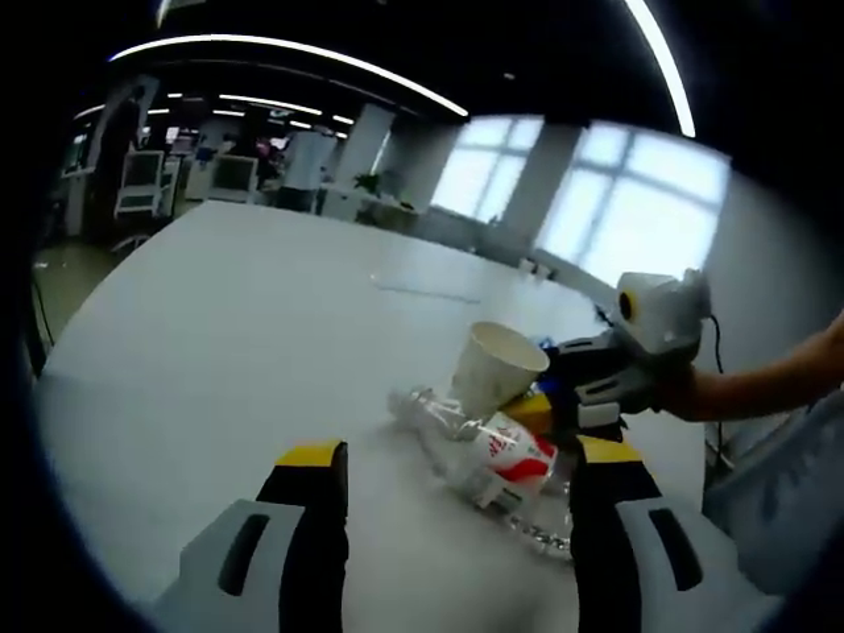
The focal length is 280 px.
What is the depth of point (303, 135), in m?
1.819
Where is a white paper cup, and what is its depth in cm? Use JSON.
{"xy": [499, 363], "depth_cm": 18.7}
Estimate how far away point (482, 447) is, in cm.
14.7
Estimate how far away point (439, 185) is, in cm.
430.8
